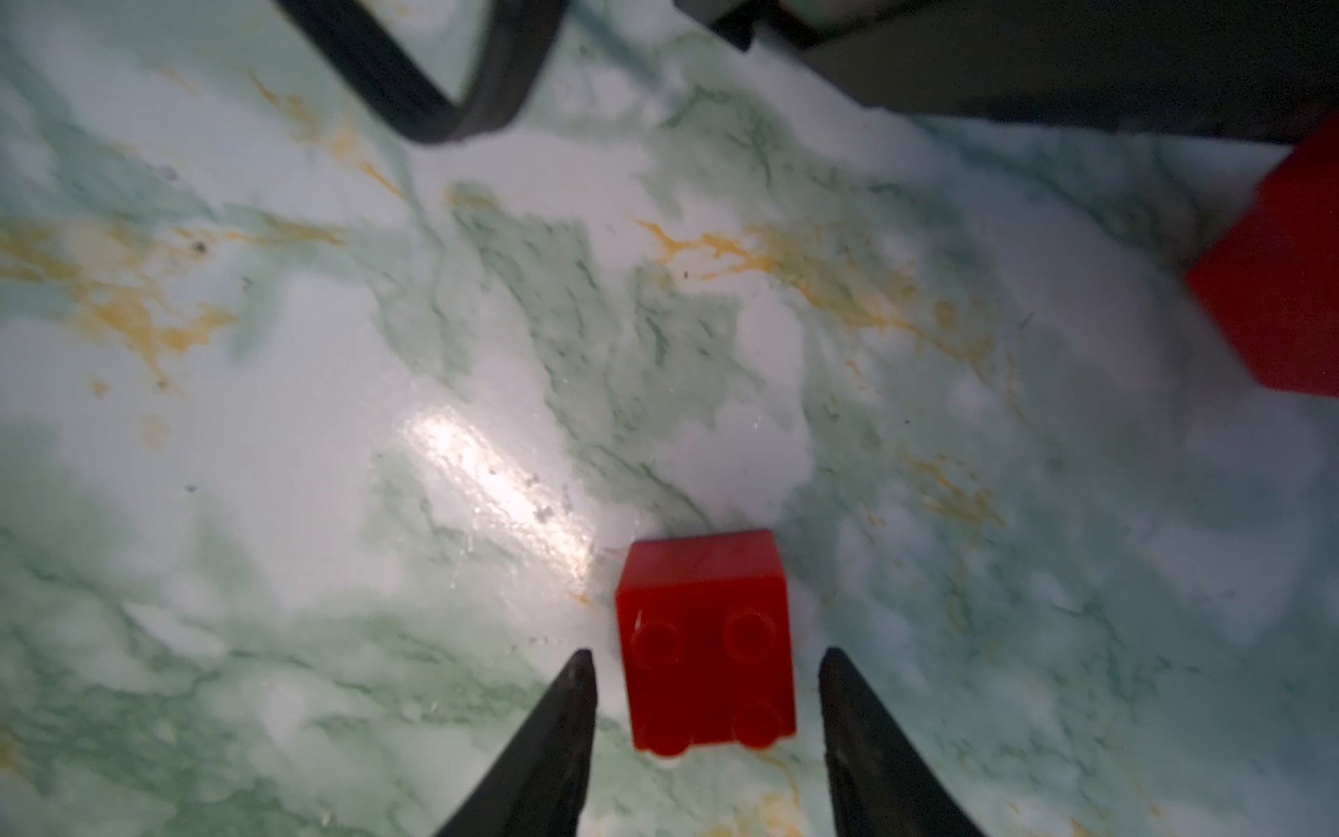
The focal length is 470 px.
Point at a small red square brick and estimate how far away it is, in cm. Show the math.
Location: (704, 617)
Edge pixels: (622, 651), (789, 637)
Size in pixels = sqrt((789 - 622)^2 + (651 - 637)^2) = 168 px
Actual size ≈ 3.0 cm
Depth = focal length * actual size / size in pixels = 470 * 3.0 / 168 = 8.4 cm
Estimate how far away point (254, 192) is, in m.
0.093
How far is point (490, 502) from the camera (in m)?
0.103
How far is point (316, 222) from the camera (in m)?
0.094
